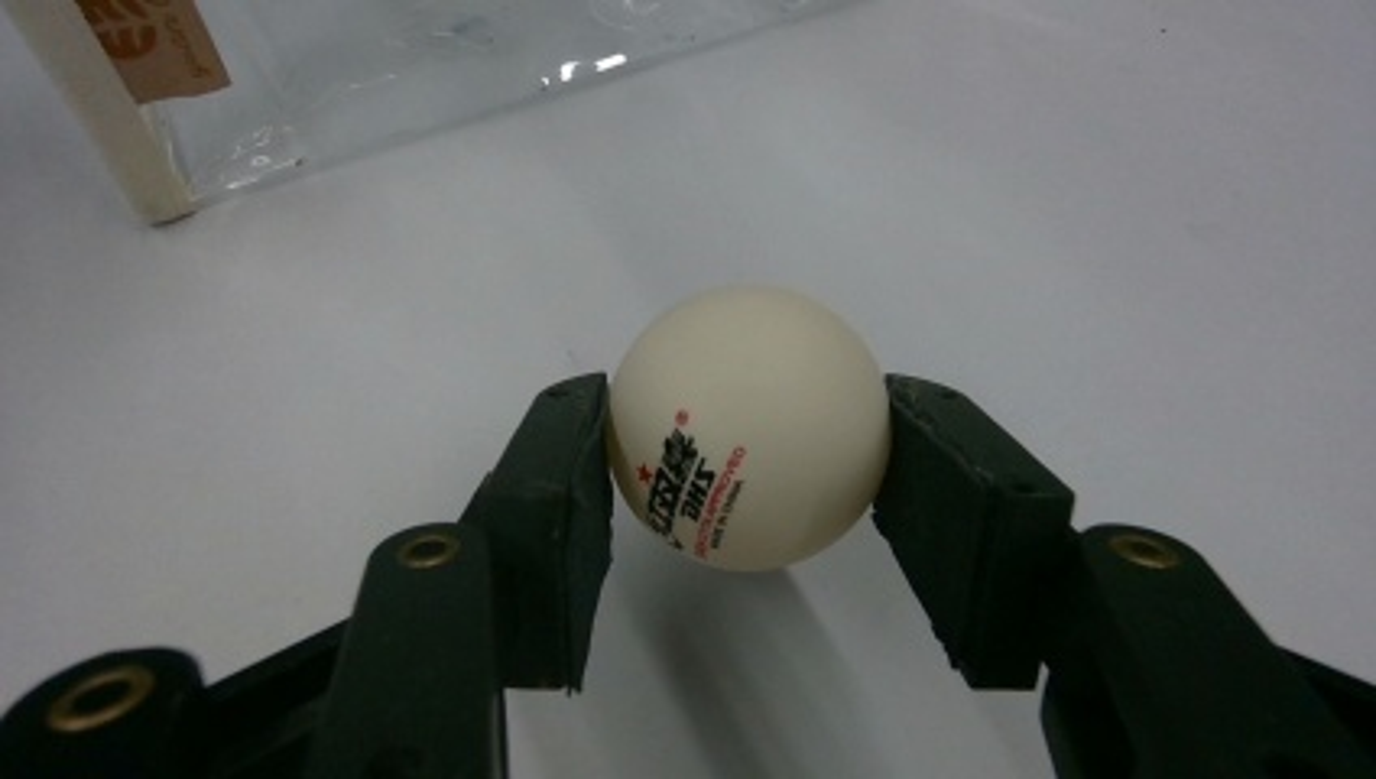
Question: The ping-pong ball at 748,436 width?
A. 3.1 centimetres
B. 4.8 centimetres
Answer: A.

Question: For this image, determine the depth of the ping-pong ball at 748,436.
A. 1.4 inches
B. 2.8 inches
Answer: B.

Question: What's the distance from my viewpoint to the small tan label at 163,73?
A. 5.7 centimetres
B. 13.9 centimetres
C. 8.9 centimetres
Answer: B.

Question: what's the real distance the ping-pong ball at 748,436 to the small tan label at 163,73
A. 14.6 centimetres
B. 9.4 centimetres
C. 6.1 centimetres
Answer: A.

